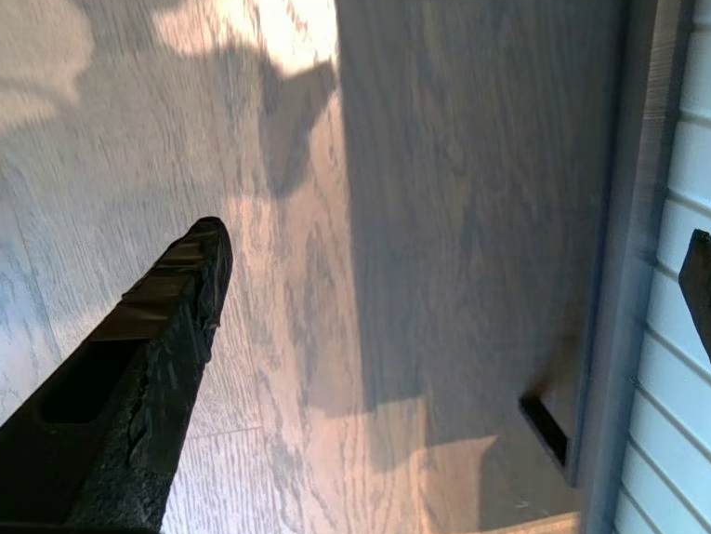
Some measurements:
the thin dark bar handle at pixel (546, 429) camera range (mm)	488
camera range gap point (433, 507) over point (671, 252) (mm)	270
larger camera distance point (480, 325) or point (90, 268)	point (480, 325)
